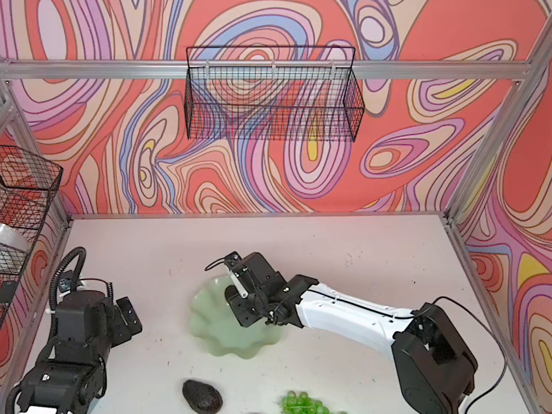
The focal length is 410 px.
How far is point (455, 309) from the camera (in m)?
0.543
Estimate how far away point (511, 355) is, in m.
1.005
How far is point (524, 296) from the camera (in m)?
0.974
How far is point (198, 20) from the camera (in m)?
0.871
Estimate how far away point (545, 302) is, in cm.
89.6
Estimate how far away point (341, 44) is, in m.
0.918
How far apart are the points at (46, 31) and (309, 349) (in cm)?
90.9
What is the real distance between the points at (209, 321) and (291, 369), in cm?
22.5
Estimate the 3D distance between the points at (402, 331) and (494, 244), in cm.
73.9
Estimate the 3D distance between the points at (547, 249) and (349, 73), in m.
0.584
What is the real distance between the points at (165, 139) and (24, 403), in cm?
77.5
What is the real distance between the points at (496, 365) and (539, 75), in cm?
66.9
